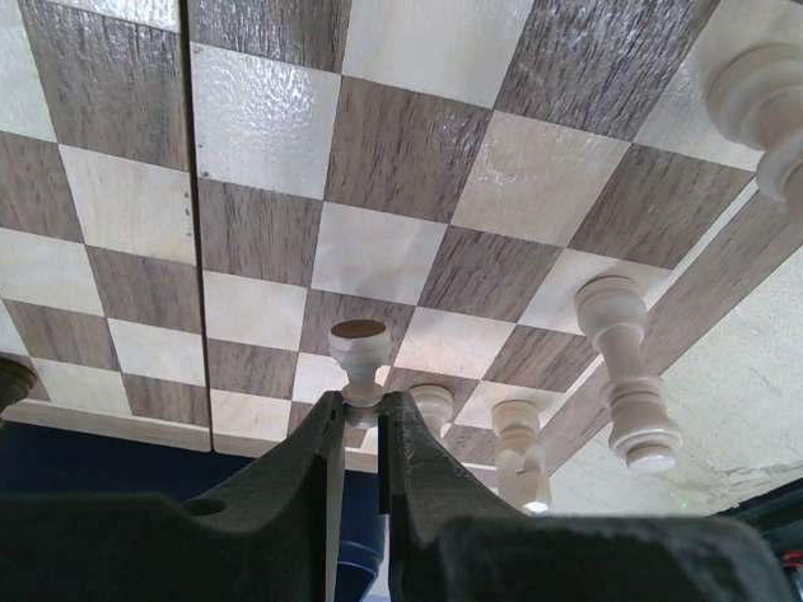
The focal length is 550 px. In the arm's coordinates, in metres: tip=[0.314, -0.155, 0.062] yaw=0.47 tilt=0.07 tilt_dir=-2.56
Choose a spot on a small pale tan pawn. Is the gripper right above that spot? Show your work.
Small pale tan pawn: pixel (359, 360)
Going straight down, the gripper lands at: (380, 337)
Offset right in the picture ≈ -0.003 m
Offset up in the picture ≈ 0.016 m, ignoring height (the point only appears below the landing spot because of the viewpoint)
Picture right, in the arm's axes = (cos(yaw), sin(yaw)) = (cos(0.47), sin(0.47)) = (0.892, 0.453)
Picture up, in the arm's axes = (-sin(yaw), cos(yaw)) = (-0.453, 0.892)
Move = offset right × picture right + offset up × picture up = -0.003 × (0.892, 0.453) + 0.016 × (-0.453, 0.892) = (-0.010, 0.013) m
Goal = tip + move = (0.314, -0.155) + (-0.010, 0.013) = (0.304, -0.142) m
Length of the move = √((-0.010)² + 0.013²) = 0.016 m
Lined up (within 0.02 m)? 0.016 < 0.02, so yes
